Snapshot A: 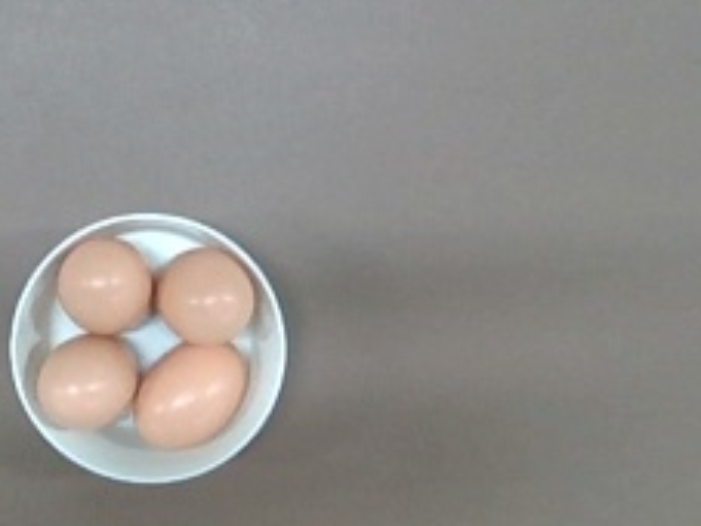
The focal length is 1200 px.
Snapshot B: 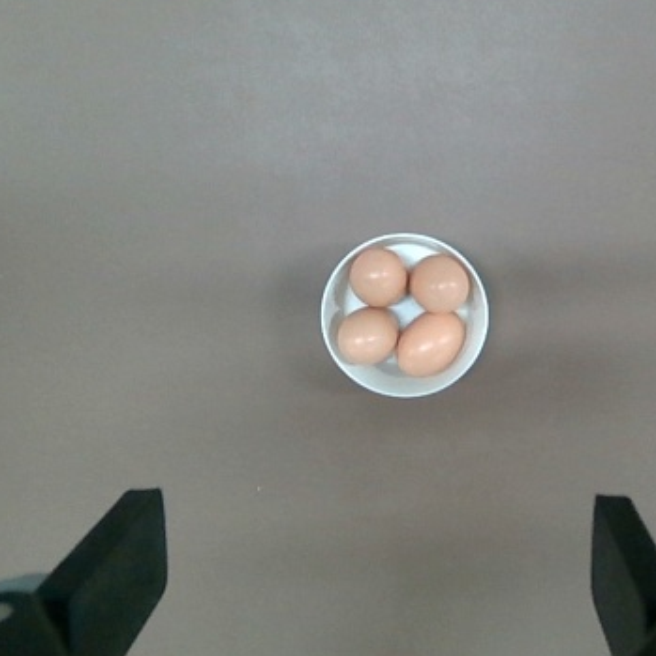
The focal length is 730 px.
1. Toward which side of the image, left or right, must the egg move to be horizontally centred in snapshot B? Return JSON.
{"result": "left"}
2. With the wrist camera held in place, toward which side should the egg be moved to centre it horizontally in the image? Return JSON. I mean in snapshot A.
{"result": "right"}
